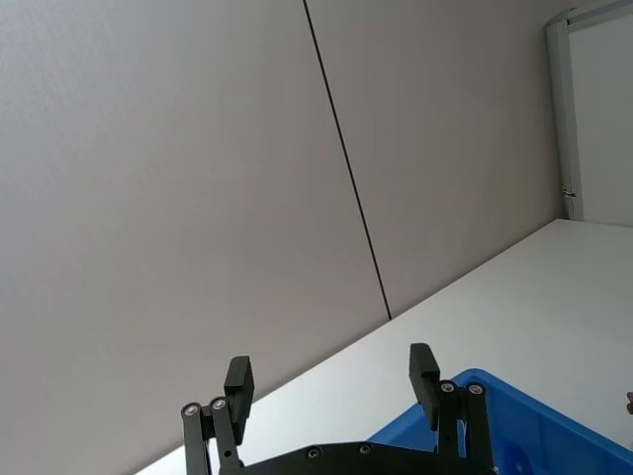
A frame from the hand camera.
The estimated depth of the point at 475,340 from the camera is 503mm.
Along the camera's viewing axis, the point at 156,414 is 463mm out.
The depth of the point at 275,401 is 499mm.
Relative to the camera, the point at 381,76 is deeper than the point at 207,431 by 387mm.
